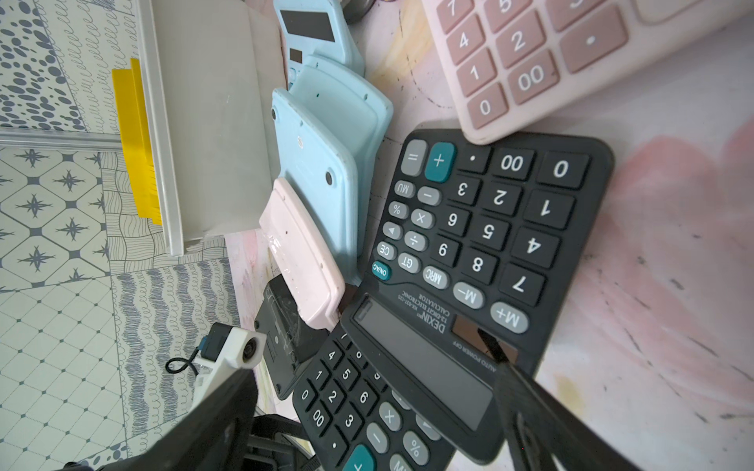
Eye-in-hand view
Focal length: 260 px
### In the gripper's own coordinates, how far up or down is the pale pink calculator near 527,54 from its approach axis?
up: 10.1 centimetres

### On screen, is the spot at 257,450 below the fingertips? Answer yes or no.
yes

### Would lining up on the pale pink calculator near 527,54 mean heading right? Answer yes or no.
yes

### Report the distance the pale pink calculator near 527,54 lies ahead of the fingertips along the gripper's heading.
about 7.7 centimetres

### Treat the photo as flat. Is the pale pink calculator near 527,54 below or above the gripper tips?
above

